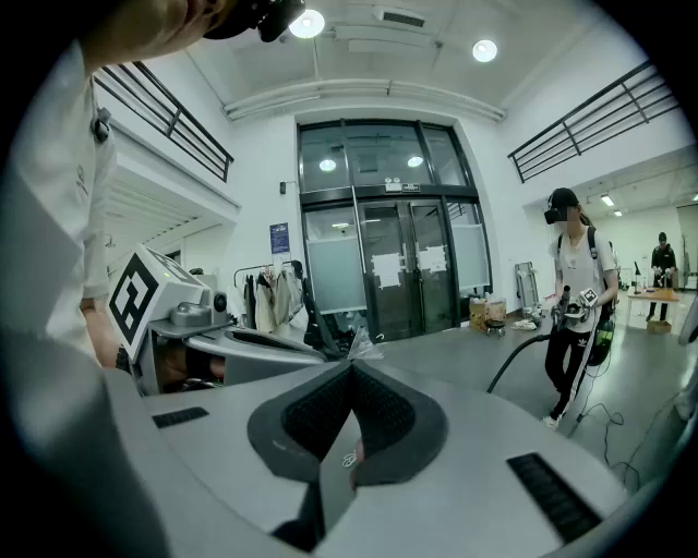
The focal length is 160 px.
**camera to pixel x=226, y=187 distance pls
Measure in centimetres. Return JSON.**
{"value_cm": 212.5}

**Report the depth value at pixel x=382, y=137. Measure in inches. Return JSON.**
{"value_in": 115.1}

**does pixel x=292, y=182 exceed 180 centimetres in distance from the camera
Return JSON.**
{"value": true}

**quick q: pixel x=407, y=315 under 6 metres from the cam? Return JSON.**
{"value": true}

